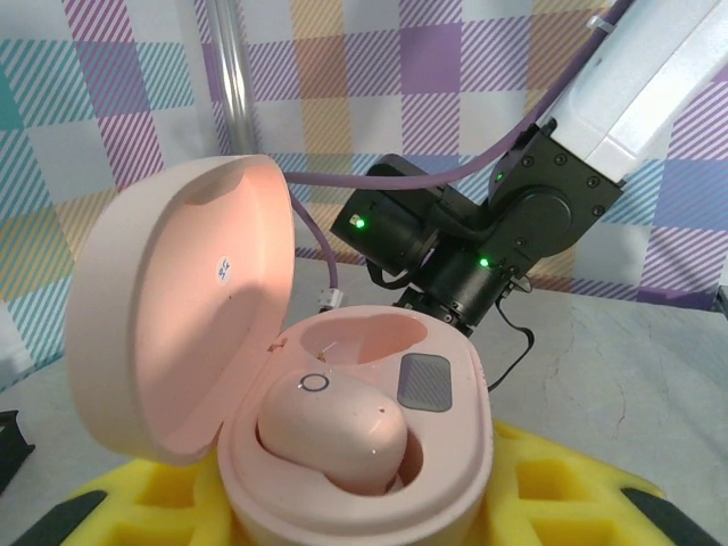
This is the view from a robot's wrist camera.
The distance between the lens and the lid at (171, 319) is 6.4 cm.
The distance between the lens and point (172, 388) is 6.2 cm.
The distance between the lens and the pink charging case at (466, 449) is 5.8 cm.
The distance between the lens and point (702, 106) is 52.2 cm.
